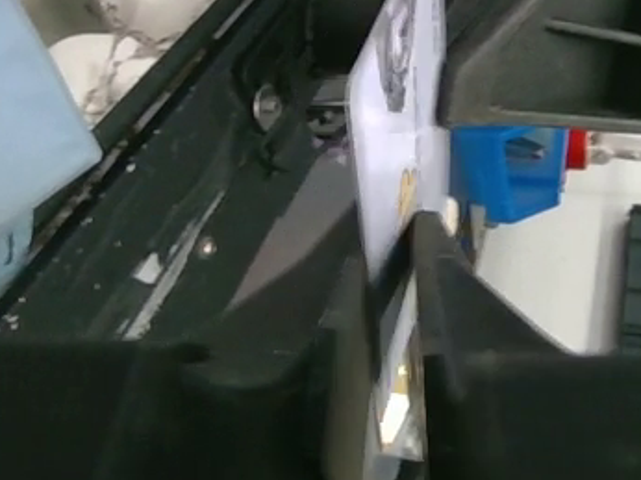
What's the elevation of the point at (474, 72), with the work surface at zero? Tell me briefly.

It's 20.8 centimeters up.

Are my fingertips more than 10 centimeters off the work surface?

yes

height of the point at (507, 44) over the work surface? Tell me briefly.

Its height is 21.3 centimeters.

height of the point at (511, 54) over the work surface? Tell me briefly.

It's 21.3 centimeters up.

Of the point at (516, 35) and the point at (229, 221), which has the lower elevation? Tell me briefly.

It's the point at (229, 221).

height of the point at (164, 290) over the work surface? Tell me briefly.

It's 0.0 centimeters up.

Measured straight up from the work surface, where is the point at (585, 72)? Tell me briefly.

Its height is 22.5 centimeters.

